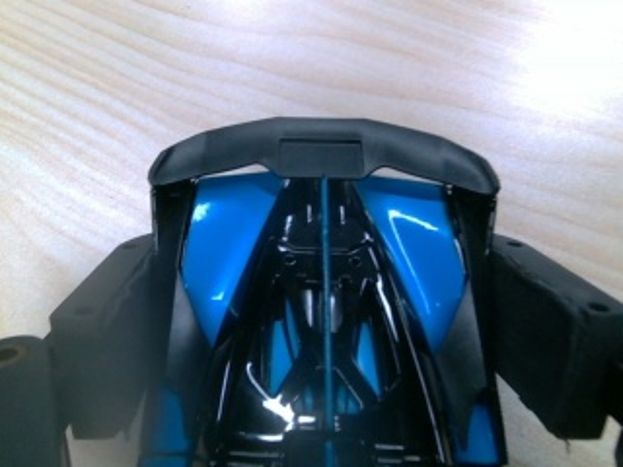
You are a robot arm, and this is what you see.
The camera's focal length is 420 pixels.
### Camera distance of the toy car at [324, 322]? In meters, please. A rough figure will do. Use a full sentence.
The camera depth at the toy car at [324, 322] is 0.07 m.

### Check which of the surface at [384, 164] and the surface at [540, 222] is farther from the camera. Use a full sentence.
Of the surface at [384, 164] and the surface at [540, 222], the one with the larger depth is the surface at [540, 222].

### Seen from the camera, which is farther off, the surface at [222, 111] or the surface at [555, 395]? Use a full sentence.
As for the surface at [222, 111] and the surface at [555, 395], the farther away is the surface at [222, 111].

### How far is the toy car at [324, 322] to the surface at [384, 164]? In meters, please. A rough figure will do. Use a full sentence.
The real-world distance between the toy car at [324, 322] and the surface at [384, 164] is approximately 0.03 m.

